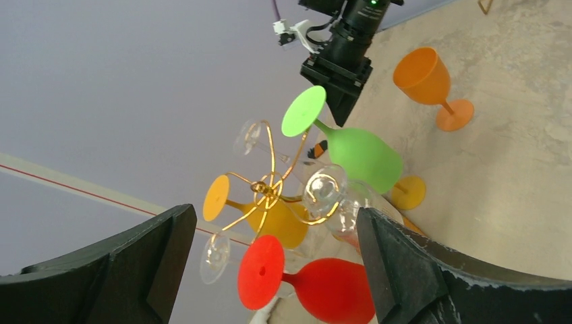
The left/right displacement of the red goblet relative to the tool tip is 51 mm to the right.
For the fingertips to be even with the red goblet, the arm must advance 36 mm.
